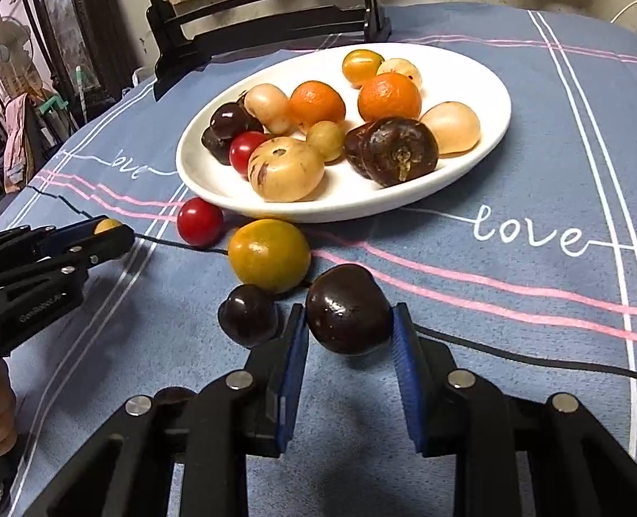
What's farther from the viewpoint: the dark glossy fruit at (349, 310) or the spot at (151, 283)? The spot at (151, 283).
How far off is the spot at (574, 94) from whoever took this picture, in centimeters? 21.3 centimeters.
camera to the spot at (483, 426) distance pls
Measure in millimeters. 61 millimeters.
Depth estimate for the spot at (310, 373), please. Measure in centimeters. 15.1 centimeters.
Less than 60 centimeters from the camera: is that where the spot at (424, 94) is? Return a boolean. True
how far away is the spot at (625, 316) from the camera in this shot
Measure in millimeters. 113 millimeters.
